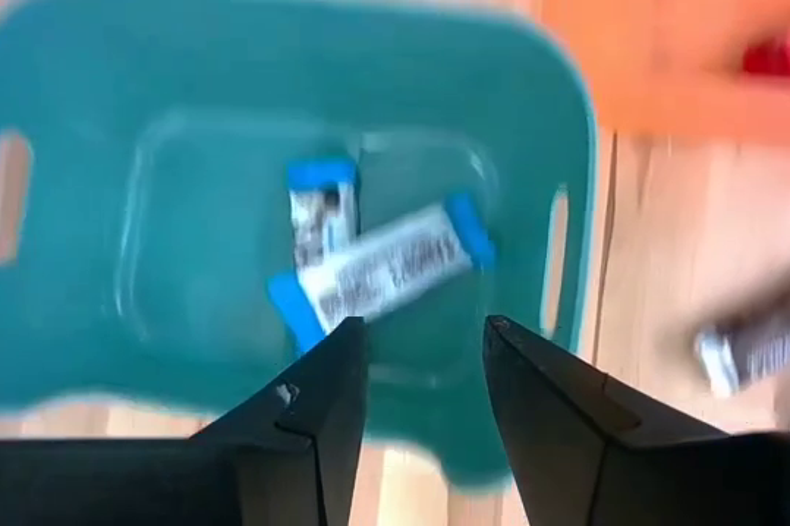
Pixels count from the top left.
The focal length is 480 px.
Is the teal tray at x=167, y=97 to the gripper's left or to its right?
left
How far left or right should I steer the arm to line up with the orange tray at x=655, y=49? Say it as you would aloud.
eleven centimetres right
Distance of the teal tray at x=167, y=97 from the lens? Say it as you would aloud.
twenty-one centimetres
